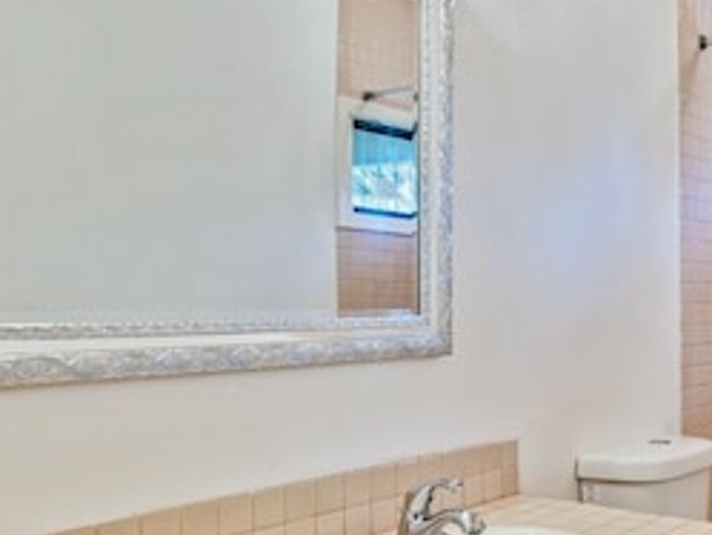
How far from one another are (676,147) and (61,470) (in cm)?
189

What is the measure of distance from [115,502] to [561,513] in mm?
808

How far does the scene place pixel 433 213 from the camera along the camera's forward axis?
1686mm

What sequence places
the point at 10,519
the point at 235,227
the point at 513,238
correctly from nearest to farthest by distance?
1. the point at 10,519
2. the point at 235,227
3. the point at 513,238

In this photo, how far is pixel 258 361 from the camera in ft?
4.67

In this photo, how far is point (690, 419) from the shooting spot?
2458mm

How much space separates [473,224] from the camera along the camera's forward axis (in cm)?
178

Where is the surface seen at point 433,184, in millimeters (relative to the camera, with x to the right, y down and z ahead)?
(157, -158, 1687)

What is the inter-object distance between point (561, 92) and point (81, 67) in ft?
3.71

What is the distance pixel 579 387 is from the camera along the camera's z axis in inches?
80.5

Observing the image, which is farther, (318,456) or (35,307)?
(318,456)

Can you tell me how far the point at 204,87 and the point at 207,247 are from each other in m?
0.25

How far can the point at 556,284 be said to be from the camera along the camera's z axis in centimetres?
199

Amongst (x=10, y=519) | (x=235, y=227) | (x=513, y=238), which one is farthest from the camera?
(x=513, y=238)

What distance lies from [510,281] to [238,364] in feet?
2.30

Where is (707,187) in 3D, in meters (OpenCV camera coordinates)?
(1.11, -0.25, 2.60)

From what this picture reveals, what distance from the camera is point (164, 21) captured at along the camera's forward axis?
1.39m

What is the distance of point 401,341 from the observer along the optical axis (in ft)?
5.31

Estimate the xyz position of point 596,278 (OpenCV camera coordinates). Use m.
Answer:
(0.60, 0.03, 2.11)

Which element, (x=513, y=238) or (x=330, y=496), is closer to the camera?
(x=330, y=496)

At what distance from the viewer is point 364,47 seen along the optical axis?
1622 mm

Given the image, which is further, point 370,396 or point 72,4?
point 370,396

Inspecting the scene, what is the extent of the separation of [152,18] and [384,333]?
63 cm
